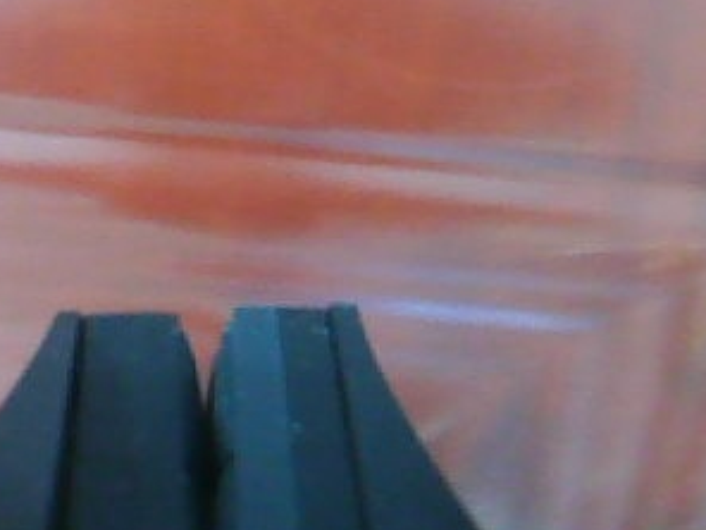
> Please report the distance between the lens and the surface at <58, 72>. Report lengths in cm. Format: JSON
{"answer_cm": 14.7}
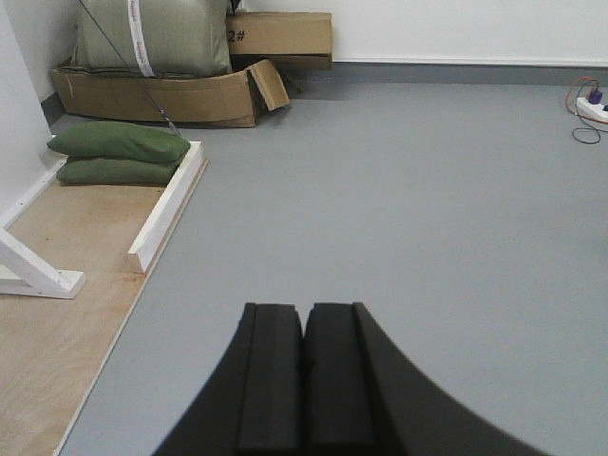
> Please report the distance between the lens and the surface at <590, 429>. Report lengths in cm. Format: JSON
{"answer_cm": 101.9}
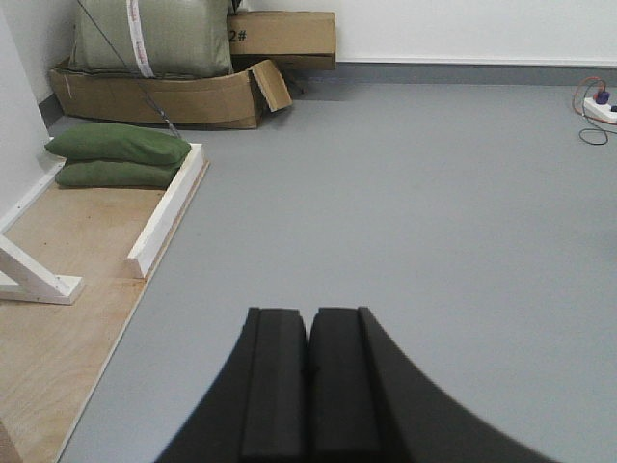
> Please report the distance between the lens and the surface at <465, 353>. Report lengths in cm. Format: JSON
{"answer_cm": 119.6}
